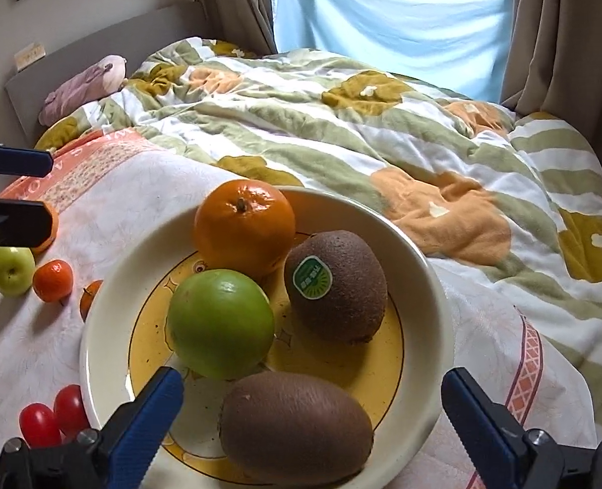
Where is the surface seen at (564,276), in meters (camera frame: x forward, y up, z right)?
(0.380, -0.036, 0.443)

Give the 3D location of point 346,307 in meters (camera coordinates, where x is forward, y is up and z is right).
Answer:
(0.138, -0.029, 0.021)

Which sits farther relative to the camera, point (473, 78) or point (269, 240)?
point (473, 78)

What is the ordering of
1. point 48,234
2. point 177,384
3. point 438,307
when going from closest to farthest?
point 177,384, point 438,307, point 48,234

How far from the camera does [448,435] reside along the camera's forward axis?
12.4cm

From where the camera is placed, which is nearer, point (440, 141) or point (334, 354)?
point (334, 354)

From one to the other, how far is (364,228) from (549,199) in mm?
578

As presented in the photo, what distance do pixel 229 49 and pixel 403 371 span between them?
1.598 metres

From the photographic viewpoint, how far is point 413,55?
109.6 centimetres

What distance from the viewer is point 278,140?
702 mm

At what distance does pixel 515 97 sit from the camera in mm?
789

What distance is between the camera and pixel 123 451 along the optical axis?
2.26 inches

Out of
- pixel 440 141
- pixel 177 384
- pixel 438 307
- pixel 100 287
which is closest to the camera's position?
pixel 177 384

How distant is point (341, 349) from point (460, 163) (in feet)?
1.822

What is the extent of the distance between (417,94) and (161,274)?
762 mm

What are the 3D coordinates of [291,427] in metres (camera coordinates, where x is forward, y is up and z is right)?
(0.100, -0.067, -0.004)

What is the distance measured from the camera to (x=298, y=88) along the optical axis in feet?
2.894

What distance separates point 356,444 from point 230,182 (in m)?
0.154

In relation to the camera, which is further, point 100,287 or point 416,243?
point 416,243

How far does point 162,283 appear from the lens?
0.194 meters

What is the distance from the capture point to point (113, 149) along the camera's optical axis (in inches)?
14.96

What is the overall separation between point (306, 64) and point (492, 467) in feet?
4.066

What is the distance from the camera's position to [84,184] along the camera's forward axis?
322mm
